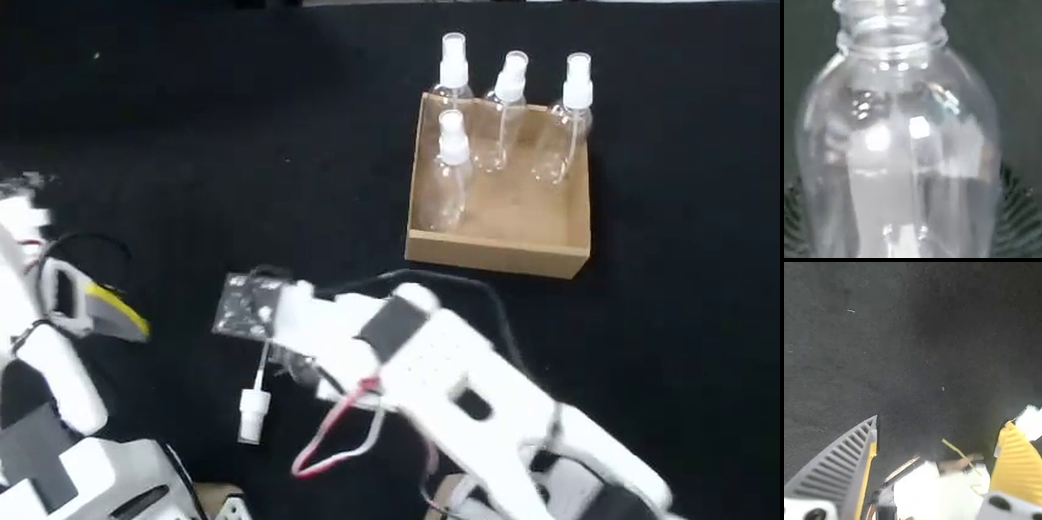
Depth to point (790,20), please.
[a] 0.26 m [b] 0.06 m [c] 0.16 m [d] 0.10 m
c
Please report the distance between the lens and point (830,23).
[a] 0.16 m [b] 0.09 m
a
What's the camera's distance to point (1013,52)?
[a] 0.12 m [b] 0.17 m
b
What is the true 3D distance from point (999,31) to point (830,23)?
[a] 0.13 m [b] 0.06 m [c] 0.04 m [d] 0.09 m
b
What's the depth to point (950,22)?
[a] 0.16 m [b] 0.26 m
a
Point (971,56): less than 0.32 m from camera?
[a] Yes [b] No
a
